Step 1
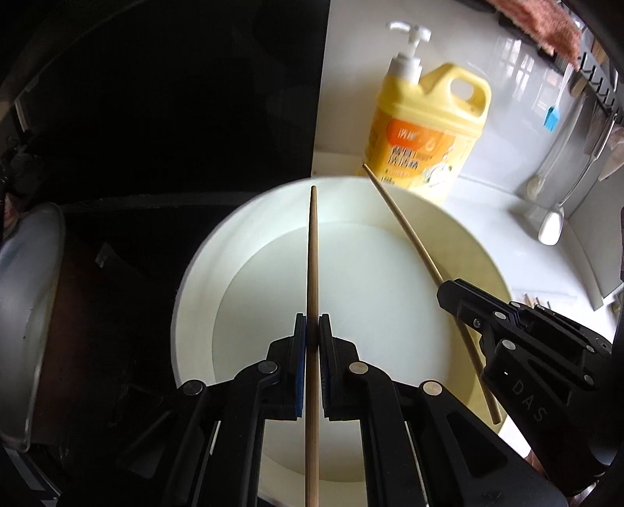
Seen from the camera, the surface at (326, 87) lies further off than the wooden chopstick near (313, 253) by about 9 centimeters.
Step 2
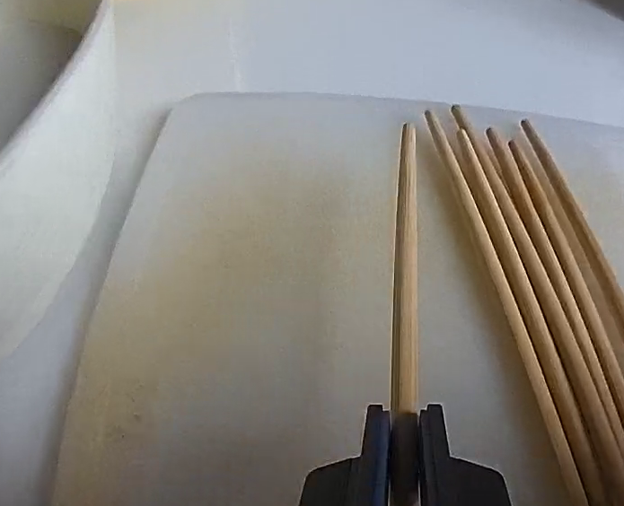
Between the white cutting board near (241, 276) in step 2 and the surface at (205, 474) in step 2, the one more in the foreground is the surface at (205, 474) in step 2.
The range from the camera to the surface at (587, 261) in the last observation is 18 centimeters.
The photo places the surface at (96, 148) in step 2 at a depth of 19 centimeters.
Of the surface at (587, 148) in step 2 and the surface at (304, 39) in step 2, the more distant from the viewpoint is the surface at (304, 39) in step 2.
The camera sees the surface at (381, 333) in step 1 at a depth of 20 centimeters.
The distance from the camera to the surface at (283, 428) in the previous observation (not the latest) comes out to 15 centimeters.
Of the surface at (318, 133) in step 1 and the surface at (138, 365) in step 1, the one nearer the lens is the surface at (138, 365) in step 1.
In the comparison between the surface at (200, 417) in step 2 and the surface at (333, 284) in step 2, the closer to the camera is the surface at (200, 417) in step 2.
